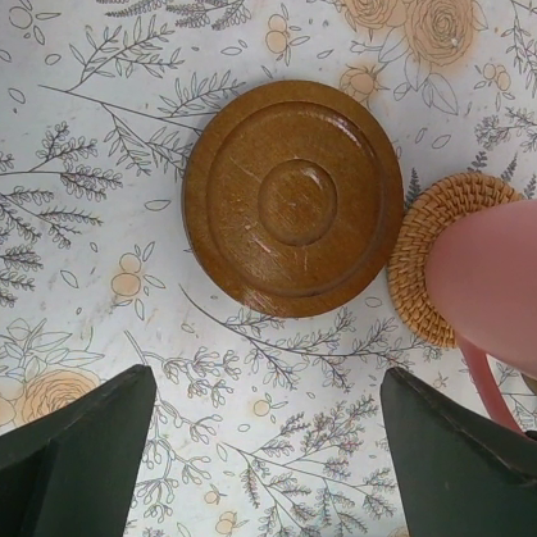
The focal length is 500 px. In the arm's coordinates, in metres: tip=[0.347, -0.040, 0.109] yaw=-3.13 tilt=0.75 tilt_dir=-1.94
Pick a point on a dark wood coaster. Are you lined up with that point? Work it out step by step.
Dark wood coaster: at (292, 198)
Where the gripper would land, going straight down: (203, 314)
Error right in the picture ≈ 0.043 m
Error up in the picture ≈ 0.055 m
Picture right, in the arm's axes = (cos(yaw), sin(yaw)) = (cos(-3.13), sin(-3.13)) = (-1.000, -0.012)
Picture up, in the arm's axes = (-sin(yaw), cos(yaw)) = (0.012, -1.000)
Move = error right * picture right + error up * picture up = 0.043 * (-1.000, -0.012) + 0.055 * (0.012, -1.000) = (-0.042, -0.056) m
New position = tip + move = (0.347, -0.040) + (-0.042, -0.056) = (0.305, -0.096) m
Distance to move = sqrt((-0.042)^2 + (-0.056)^2) = 0.070 m
Lined up (within 0.02 m)? 0.070 >= 0.02, so no
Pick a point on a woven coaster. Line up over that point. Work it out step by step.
Woven coaster: at (413, 258)
Where the gripper would land, going straight down: (203, 314)
Error right in the picture ≈ 0.109 m
Error up in the picture ≈ 0.025 m
Picture right, in the arm's axes = (cos(yaw), sin(yaw)) = (cos(-3.13), sin(-3.13)) = (-1.000, -0.012)
Picture up, in the arm's axes = (-sin(yaw), cos(yaw)) = (0.012, -1.000)
Move = error right * picture right + error up * picture up = 0.109 * (-1.000, -0.012) + 0.025 * (0.012, -1.000) = (-0.109, -0.026) m
New position = tip + move = (0.347, -0.040) + (-0.109, -0.026) = (0.238, -0.066) m
Distance to move = sqrt((-0.109)^2 + (-0.026)^2) = 0.112 m
Lined up to begin with (within 0.02 m)? 0.112 >= 0.02, so no
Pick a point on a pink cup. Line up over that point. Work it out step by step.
Pink cup: at (532, 305)
Where the gripper would land, going straight down: (203, 314)
Error right in the picture ≈ 0.106 m
Error up in the picture ≈ 0.014 m
Picture right, in the arm's axes = (cos(yaw), sin(yaw)) = (cos(-3.13), sin(-3.13)) = (-1.000, -0.012)
Picture up, in the arm's axes = (-sin(yaw), cos(yaw)) = (0.012, -1.000)
Move = error right * picture right + error up * picture up = 0.106 * (-1.000, -0.012) + 0.014 * (0.012, -1.000) = (-0.106, -0.015) m
New position = tip + move = (0.347, -0.040) + (-0.106, -0.015) = (0.241, -0.055) m
Distance to move = sqrt((-0.106)^2 + (-0.015)^2) = 0.107 m
Lined up to begin with (within 0.02 m)? 0.107 >= 0.02, so no
